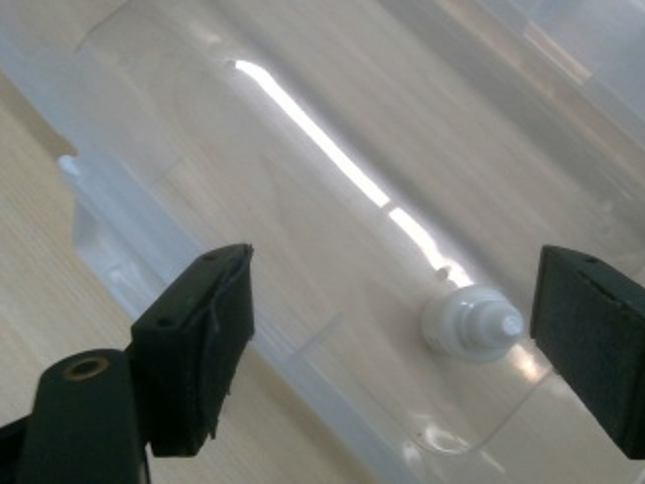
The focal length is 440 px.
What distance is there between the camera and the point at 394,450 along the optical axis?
0.209m

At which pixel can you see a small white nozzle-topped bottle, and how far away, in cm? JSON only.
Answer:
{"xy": [470, 325], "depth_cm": 21.5}

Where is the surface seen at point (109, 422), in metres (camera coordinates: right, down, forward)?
(-0.027, 0.023, 0.057)

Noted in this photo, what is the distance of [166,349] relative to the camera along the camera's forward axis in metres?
0.069

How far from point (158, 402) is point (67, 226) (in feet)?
0.657

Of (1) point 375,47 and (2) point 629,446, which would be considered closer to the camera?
(2) point 629,446

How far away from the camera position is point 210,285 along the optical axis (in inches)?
3.22

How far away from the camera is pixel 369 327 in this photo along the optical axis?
0.716ft

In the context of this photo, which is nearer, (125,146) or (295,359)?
(295,359)

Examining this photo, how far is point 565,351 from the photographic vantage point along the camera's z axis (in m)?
0.088

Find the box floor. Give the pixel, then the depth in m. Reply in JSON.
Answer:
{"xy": [349, 132], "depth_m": 0.235}

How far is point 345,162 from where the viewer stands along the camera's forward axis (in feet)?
0.762

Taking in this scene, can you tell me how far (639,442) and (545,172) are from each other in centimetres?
18.4

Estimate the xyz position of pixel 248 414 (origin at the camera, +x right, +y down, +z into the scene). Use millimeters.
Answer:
(-35, 84, 216)

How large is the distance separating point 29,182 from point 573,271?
262 millimetres

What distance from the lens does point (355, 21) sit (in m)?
0.245

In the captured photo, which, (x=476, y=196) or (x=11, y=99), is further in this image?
(x=11, y=99)

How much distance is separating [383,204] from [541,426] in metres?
0.134

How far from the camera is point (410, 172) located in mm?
229
